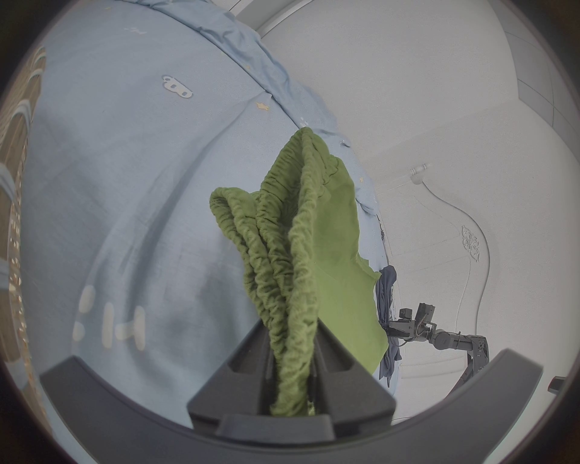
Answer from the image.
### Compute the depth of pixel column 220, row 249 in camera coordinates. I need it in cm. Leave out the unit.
12.8

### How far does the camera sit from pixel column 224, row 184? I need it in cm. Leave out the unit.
15.2

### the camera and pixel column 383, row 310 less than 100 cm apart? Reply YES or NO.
YES.

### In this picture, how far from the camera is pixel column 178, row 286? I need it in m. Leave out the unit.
0.092

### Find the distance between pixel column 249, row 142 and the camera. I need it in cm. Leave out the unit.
20.8

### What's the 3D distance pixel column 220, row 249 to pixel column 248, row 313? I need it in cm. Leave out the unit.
6.2

